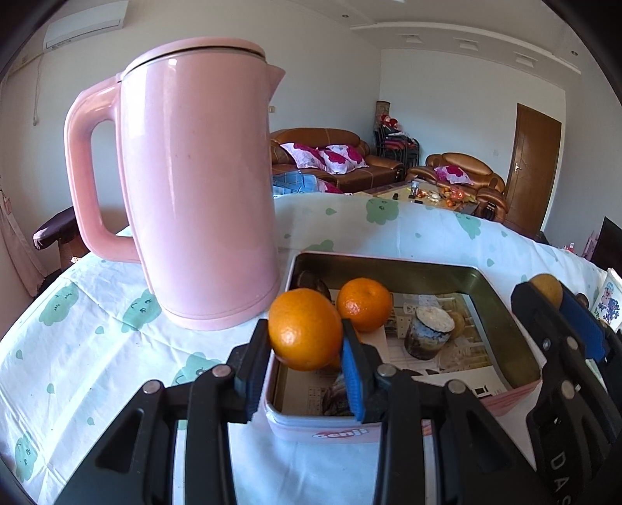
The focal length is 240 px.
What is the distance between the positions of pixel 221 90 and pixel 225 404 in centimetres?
16.4

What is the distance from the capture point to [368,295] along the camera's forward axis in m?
0.18

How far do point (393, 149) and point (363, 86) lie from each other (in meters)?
1.29

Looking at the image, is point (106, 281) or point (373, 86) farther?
point (373, 86)

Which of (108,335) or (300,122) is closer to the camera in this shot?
(108,335)

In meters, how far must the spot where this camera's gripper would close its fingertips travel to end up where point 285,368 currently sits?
0.06

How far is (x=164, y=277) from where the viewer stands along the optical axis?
17.2cm

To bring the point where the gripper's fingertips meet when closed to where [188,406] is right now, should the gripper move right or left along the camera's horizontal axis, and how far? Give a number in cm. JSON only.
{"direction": "left", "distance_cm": 3.5}

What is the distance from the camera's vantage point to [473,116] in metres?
2.60

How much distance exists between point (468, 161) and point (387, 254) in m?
3.85

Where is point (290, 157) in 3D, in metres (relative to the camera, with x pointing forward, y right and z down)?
(2.221, -0.141, -1.092)

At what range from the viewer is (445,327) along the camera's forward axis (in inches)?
6.06

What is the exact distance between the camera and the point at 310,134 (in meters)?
2.56

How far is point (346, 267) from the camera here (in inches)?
8.79

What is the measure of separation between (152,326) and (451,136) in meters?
4.50

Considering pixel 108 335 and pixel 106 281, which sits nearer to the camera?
pixel 108 335

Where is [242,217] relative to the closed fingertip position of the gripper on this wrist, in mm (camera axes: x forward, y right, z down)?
(45, -47, -72)

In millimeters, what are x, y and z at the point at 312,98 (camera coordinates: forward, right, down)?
(2639, 115, -2249)

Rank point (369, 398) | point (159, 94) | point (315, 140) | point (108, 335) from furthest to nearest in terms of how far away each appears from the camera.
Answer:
1. point (315, 140)
2. point (108, 335)
3. point (159, 94)
4. point (369, 398)

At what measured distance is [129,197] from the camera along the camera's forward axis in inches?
5.53

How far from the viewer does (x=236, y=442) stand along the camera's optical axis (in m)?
0.12

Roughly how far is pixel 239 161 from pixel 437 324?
0.621 ft

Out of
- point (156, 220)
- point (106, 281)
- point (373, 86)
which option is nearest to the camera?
point (156, 220)

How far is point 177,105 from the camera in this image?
10.4 centimetres

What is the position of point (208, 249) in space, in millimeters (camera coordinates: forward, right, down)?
(167, -71, -12)

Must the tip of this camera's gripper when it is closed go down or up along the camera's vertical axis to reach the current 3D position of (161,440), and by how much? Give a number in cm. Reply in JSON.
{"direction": "down", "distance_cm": 1.6}

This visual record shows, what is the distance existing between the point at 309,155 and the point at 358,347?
2360 mm
